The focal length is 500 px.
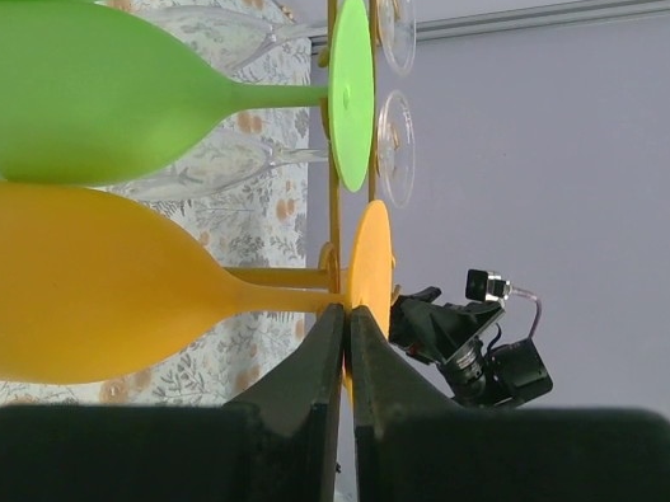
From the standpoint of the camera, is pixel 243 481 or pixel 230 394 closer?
pixel 243 481

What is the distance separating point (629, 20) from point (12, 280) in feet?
3.389

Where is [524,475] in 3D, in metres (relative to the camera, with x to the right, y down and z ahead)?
(0.012, 0.014, 0.031)

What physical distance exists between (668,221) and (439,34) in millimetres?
548

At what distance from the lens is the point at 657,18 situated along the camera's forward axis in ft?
2.755

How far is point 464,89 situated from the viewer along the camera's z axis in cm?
95.8

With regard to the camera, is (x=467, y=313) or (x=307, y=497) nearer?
(x=307, y=497)

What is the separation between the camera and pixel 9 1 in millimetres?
196

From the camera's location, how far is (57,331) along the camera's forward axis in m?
0.162

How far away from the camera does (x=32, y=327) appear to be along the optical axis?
16.0cm

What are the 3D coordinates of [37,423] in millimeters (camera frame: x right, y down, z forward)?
(-20, 12, 34)

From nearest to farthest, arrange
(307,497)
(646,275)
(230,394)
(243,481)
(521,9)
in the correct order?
(243,481) < (307,497) < (230,394) < (646,275) < (521,9)

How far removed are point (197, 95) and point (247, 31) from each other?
5.82 inches

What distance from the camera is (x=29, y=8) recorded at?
0.195 m

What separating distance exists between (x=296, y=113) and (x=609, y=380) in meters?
0.757

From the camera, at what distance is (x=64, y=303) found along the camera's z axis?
0.162 m

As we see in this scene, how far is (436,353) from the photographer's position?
21.67 inches

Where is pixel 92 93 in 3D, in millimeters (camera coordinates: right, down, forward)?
(-94, -61, 195)

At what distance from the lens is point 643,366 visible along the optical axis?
83.6 cm

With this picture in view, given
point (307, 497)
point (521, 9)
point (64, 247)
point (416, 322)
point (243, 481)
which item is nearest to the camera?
point (243, 481)

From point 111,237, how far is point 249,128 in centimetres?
65.0

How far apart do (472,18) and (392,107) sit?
76.8 cm

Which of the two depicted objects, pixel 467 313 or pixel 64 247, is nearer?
pixel 64 247
